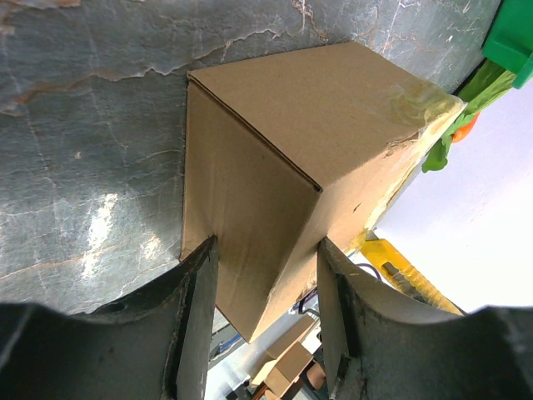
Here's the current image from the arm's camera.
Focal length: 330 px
Laying a cloth over one half of the frame, left or right, which half leaves the part of the green crate at (508, 46) covered? Right
With the gripper at the image centre, which of its sides is less likely to bump the green crate at (508, 46), right or left? Left
